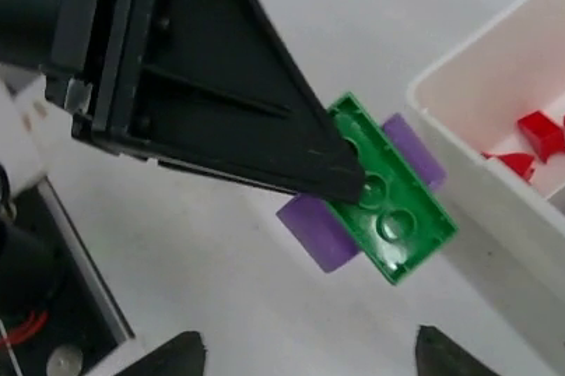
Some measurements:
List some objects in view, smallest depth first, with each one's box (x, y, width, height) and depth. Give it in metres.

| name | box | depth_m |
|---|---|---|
| purple toy brick | [277, 113, 169, 160] | 0.208 |
| red toy brick | [482, 152, 54, 30] | 0.336 |

